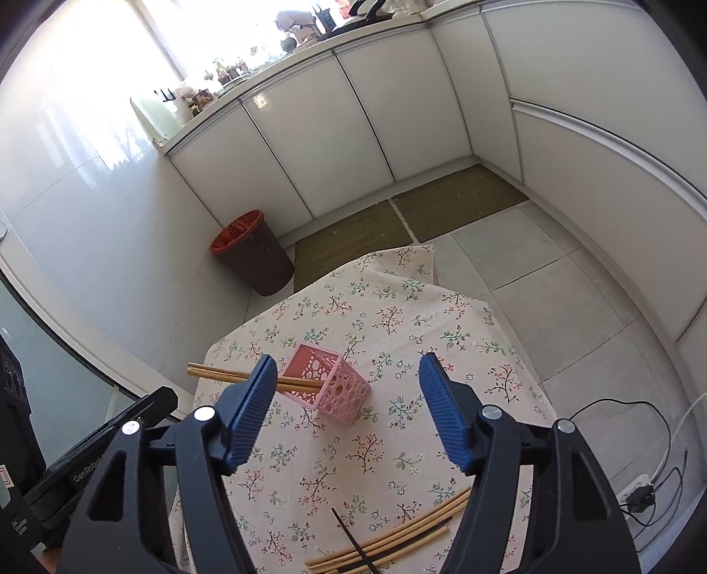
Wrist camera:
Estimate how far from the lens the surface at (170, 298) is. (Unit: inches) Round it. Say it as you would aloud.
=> twenty-nine inches
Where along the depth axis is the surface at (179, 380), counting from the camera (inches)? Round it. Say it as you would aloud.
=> twenty-six inches
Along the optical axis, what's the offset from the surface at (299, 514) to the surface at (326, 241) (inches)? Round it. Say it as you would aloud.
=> thirty-seven inches
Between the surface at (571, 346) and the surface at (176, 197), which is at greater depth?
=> the surface at (176, 197)
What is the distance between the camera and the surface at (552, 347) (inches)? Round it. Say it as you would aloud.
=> twenty inches
